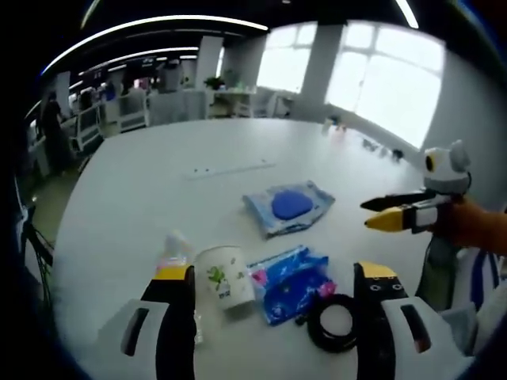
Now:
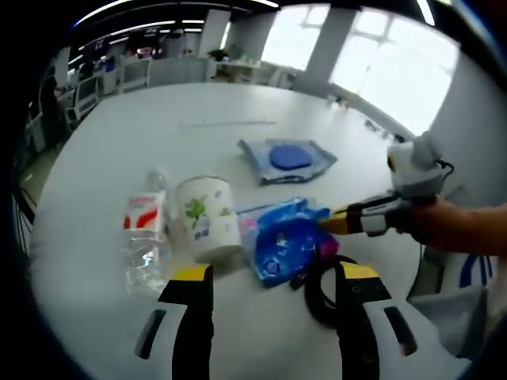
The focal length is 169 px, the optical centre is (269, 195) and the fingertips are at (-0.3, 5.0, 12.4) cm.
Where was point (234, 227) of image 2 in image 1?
[249, 286]
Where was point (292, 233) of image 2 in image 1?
[296, 281]
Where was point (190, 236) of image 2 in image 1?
[214, 295]
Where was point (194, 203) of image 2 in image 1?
[215, 270]
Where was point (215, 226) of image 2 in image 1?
[234, 287]
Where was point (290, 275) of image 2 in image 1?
[293, 317]
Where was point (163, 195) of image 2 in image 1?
[185, 260]
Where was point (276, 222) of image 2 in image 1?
[282, 274]
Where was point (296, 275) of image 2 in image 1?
[299, 316]
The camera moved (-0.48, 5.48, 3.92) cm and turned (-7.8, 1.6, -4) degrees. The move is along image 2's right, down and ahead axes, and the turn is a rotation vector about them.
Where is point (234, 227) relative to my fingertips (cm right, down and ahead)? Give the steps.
Same point in image 1: (249, 286)
Lens distortion: too large to triangulate
Depth by eye ≈ 16.5 cm
Right of the camera = (x − centre x) × depth ÷ focal length = (234 − 269) × 16.5 ÷ 169 = -3.4 cm
Down from the camera = (y − centre y) × depth ÷ focal length = (227 − 195) × 16.5 ÷ 169 = 3.1 cm
Offset = (right, down, depth) − fingertips = (-3.4, 3.1, 16.5) − (-0.3, 5.0, 12.4) = (-3.1, -1.9, 4.1) cm
Is that point where the fingertips would close? no
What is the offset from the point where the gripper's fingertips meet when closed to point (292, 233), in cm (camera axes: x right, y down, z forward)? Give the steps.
Same point in image 1: (296, 281)
Lens distortion: too large to triangulate
Depth by eye ≈ 21.7 cm
Right of the camera ≈ 3.1 cm
Down from the camera ≈ 5.0 cm
Offset = (right, down, depth) − fingertips = (3.1, 5.0, 21.7) − (-0.3, 5.0, 12.4) = (3.4, 0.0, 9.3) cm
Is that point where the fingertips would close? no
